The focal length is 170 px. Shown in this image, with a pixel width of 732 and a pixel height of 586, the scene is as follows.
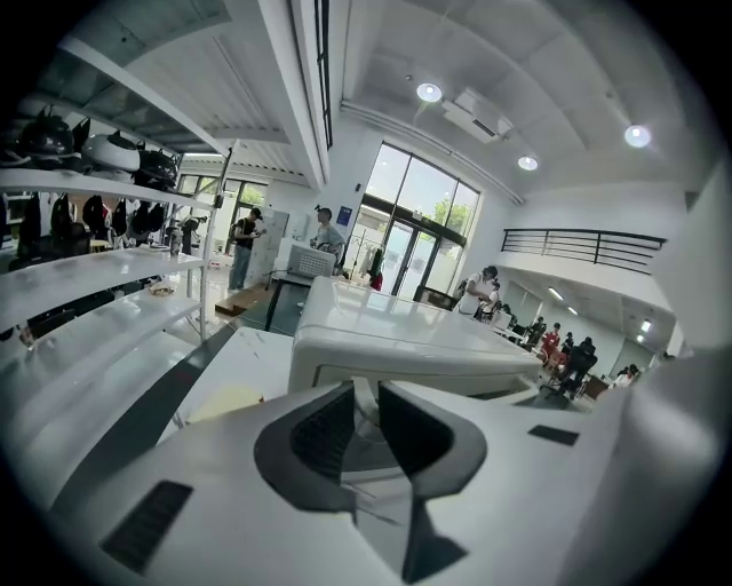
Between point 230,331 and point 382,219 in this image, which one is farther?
point 382,219

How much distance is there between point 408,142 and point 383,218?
2.40m

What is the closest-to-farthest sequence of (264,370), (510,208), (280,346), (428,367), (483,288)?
(428,367) < (264,370) < (280,346) < (483,288) < (510,208)

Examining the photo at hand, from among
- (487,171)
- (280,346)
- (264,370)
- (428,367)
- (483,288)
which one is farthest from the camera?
(487,171)

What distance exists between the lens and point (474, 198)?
175.16 inches

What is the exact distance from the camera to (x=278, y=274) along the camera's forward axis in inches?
58.31

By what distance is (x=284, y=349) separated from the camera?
0.52m

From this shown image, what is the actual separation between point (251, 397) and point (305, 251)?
4.862ft

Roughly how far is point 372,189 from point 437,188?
1.96m

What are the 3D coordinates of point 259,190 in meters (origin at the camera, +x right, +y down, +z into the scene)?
(-2.867, -2.809, 3.764)

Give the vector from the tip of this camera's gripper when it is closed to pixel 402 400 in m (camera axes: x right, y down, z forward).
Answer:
(0.012, 0.004, -0.026)

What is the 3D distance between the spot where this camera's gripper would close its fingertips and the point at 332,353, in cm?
4.2

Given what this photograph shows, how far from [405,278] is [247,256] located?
4017 mm

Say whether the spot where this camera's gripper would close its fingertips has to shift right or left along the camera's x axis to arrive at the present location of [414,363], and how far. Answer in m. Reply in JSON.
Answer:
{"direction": "right", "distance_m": 0.037}

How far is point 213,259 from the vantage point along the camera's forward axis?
12.098 feet

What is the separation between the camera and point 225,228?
3.75 m

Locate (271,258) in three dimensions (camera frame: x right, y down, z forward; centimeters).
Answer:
(-229.6, -90.0, 383.8)

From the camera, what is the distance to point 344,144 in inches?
143.90

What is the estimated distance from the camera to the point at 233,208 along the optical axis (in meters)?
3.72

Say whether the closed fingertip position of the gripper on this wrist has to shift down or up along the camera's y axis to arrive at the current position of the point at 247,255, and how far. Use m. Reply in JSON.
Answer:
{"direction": "up", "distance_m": 0.865}

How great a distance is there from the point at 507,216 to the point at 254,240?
24.343 ft

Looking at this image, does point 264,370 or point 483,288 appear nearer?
point 264,370

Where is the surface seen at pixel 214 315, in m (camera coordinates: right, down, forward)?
(-2.179, 0.294, 1.997)

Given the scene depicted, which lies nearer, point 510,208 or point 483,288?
point 483,288

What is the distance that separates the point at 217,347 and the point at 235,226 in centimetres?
269.1

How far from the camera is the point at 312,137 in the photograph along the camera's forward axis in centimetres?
203.4

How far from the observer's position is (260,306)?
265.8 centimetres
